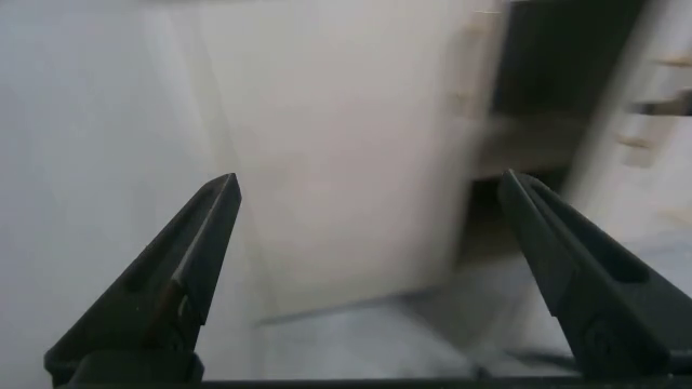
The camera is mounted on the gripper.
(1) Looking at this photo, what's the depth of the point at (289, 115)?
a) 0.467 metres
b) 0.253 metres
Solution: a
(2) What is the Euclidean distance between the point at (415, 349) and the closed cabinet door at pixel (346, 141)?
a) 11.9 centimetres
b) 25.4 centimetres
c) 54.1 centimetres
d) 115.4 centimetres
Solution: c
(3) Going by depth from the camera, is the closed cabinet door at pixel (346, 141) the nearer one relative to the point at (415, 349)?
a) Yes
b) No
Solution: a
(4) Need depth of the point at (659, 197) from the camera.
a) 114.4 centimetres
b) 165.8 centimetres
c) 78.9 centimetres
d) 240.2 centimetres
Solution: c
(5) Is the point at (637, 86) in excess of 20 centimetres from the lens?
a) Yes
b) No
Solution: a
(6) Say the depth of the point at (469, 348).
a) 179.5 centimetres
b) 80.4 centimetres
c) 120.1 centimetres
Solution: b
